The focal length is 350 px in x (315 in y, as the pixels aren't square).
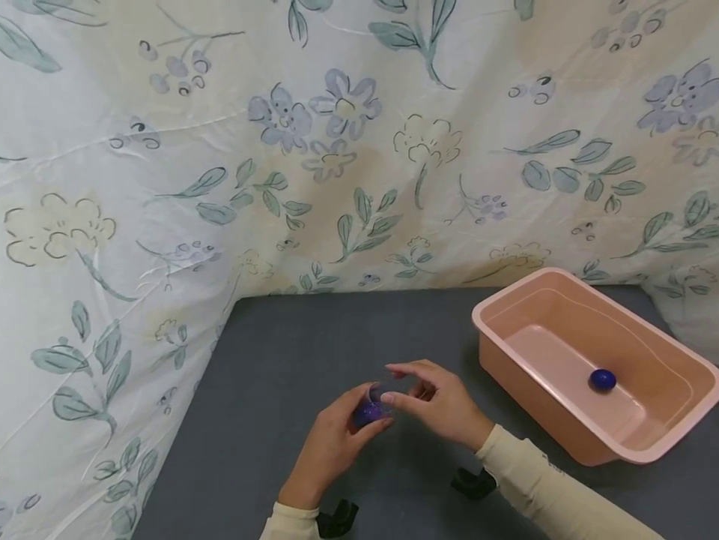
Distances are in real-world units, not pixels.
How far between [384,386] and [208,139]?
1.535 ft

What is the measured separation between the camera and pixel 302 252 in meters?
0.785

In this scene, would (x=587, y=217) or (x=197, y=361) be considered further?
(x=197, y=361)

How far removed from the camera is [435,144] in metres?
0.529

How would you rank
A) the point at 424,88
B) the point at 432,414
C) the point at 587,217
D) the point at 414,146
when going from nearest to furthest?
the point at 432,414, the point at 424,88, the point at 414,146, the point at 587,217

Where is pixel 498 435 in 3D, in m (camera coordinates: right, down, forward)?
(0.165, 0.217, 0.401)

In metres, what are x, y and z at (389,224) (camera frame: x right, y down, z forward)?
(0.058, -0.099, 0.681)

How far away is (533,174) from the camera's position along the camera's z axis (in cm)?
57.9

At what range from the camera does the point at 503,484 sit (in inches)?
15.44

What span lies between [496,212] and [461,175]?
0.377 ft

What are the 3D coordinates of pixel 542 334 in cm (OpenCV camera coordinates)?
(39.1, 15.3, 71.4)

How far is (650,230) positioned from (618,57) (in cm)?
39.1

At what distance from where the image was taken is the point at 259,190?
65.9cm

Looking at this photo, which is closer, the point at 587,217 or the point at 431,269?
the point at 587,217

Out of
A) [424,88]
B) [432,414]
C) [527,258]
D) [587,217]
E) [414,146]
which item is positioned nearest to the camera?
[432,414]

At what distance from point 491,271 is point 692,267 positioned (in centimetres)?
37.6

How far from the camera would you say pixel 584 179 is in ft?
1.872

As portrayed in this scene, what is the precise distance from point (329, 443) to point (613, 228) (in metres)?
0.671

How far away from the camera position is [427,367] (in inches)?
18.18

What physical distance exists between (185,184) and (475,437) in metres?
0.558

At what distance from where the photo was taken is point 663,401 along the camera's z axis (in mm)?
554

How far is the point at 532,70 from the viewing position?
0.457 metres

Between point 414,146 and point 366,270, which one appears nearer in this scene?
point 414,146
